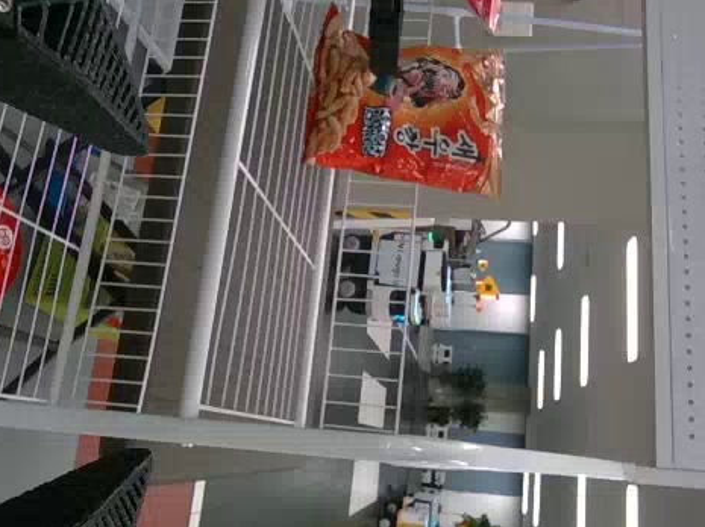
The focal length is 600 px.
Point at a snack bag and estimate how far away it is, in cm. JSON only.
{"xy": [425, 124], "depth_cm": 60.6}
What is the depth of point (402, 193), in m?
2.325
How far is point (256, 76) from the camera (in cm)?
44.0
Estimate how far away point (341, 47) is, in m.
0.590
